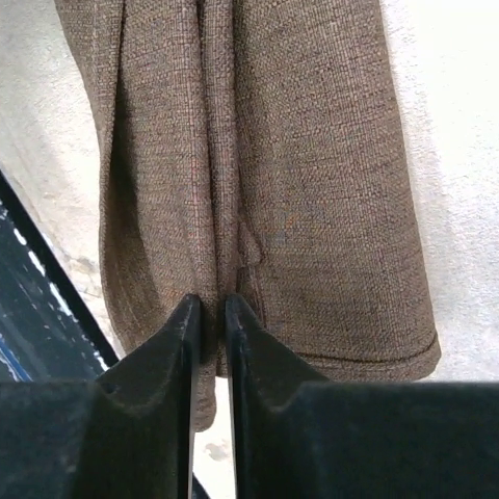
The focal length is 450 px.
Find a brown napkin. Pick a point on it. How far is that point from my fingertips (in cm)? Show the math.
Where the fingertips would meet: at (212, 303), depth ~ 15.0 cm
Brown napkin: at (259, 208), depth ~ 15.8 cm
Ahead = object depth - fingertip depth = 15.8 - 15.0 = 0.8 cm
Right of the fingertips ~ 1.6 cm
Down from the fingertips ~ -3.2 cm
Distance = sqrt(ahead**2 + right**2 + down**2) = sqrt(0.8**2 + 1.6**2 + (-3.2)**2) = 3.7 cm
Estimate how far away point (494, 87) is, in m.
0.126
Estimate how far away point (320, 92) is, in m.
0.134
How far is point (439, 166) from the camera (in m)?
0.140
